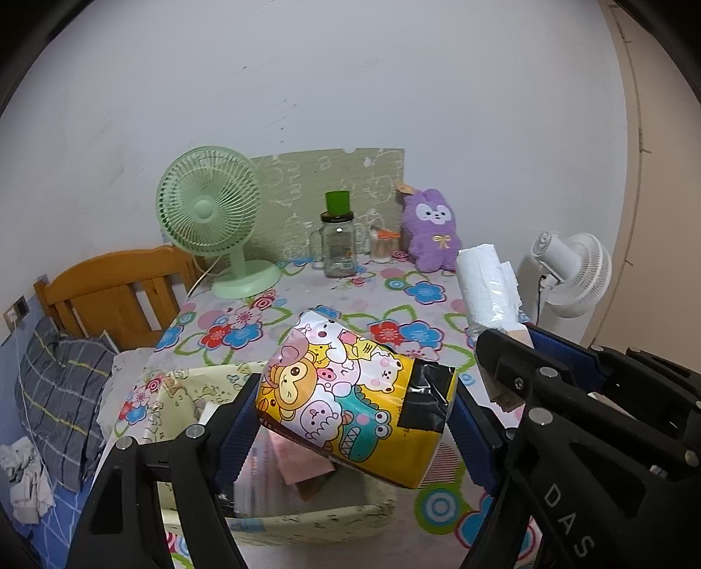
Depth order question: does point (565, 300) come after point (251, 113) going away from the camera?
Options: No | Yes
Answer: Yes
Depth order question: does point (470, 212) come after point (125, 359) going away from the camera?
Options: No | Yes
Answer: Yes
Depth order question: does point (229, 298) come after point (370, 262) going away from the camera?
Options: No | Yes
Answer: No
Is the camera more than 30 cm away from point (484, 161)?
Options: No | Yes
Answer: Yes
